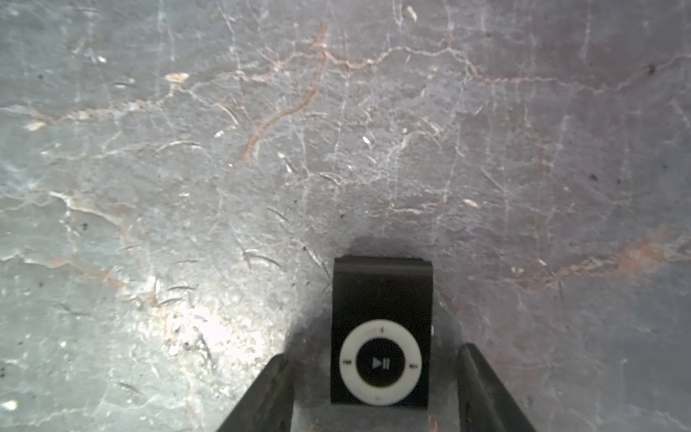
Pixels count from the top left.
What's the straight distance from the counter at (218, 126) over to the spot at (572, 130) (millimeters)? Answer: 108 mm
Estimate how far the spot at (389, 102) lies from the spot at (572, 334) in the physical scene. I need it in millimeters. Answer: 88 mm
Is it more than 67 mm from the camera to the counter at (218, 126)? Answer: yes
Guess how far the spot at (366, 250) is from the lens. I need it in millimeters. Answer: 97 mm
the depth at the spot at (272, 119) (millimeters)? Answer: 96 mm
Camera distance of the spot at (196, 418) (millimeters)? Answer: 107 mm
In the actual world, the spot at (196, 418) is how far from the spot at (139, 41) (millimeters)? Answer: 112 mm
